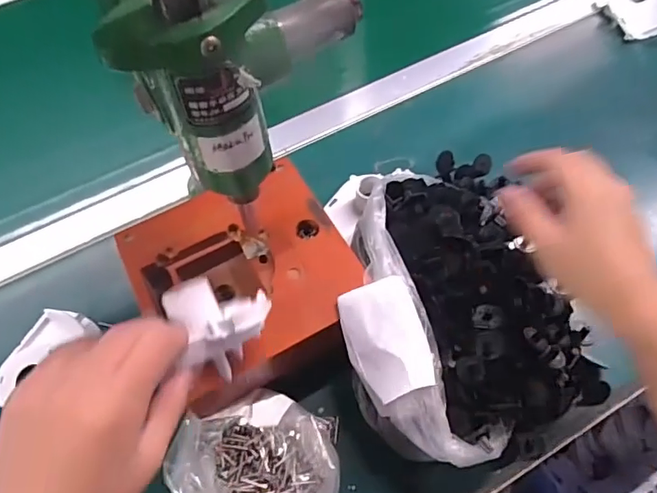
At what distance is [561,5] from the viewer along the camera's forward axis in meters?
0.619

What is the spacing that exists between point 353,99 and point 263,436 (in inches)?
14.48

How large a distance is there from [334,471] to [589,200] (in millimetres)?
233

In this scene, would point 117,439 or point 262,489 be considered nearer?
point 117,439

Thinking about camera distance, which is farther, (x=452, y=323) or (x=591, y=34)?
(x=591, y=34)

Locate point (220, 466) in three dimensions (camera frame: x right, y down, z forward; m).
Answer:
(-0.076, 0.154, 0.358)

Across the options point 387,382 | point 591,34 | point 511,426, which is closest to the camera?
point 387,382

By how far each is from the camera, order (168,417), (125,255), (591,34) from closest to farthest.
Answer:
(168,417), (125,255), (591,34)

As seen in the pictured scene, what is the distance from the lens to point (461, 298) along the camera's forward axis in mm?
366

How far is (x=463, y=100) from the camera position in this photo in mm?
719

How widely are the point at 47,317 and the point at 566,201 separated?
0.404 m

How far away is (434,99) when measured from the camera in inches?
28.63

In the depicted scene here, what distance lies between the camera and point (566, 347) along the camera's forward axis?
0.380 meters

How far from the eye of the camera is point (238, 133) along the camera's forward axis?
0.251 meters

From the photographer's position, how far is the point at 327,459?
1.111 feet

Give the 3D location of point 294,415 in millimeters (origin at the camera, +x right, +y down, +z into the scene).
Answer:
(-24, 120, 360)

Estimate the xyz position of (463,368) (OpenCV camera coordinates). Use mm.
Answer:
(91, 82, 341)

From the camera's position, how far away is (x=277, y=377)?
37.1 centimetres

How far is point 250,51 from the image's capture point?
0.827ft

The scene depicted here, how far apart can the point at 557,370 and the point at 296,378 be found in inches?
7.59

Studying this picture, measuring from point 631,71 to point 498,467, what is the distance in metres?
0.491

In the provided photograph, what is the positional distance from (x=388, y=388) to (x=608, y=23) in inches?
20.80

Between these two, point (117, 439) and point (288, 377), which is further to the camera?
point (288, 377)
